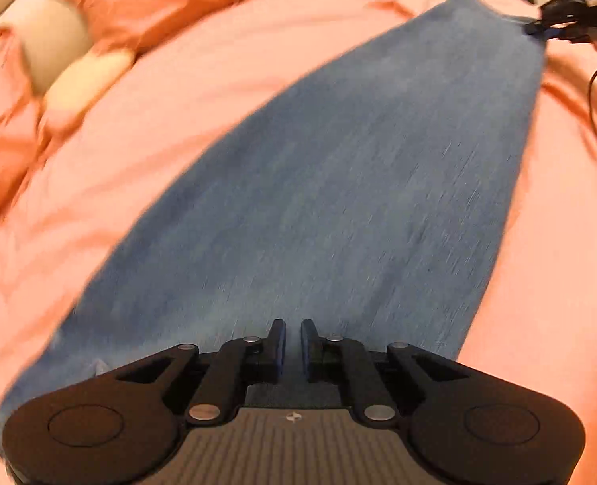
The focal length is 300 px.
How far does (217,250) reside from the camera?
203mm

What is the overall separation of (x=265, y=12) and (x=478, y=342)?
0.580 metres

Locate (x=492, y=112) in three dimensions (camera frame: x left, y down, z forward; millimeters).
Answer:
(-188, -128, 225)

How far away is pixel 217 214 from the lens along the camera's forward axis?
0.214 meters

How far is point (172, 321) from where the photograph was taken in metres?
0.187

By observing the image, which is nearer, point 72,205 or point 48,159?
point 72,205

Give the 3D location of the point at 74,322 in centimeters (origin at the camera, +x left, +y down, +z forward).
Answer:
(19.2, 6.7, 19.5)

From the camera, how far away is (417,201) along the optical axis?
197 mm

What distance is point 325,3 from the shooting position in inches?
15.71

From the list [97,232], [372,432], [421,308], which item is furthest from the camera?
[97,232]

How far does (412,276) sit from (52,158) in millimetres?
593

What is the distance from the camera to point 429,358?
0.276 ft

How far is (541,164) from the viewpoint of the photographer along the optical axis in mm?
198

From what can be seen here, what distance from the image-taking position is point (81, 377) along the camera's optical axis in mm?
164

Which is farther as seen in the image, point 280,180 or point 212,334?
point 280,180

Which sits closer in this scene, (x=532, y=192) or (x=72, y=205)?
(x=532, y=192)

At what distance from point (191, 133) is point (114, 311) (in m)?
0.197

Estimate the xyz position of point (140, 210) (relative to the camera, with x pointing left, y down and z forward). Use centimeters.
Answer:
(15.1, -3.2, 25.7)

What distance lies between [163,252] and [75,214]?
0.192m

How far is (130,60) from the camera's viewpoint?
463 millimetres

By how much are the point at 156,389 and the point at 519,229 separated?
0.239 m

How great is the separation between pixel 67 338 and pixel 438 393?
270 mm

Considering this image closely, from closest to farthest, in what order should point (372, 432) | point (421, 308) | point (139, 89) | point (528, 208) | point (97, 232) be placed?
point (372, 432), point (421, 308), point (528, 208), point (97, 232), point (139, 89)
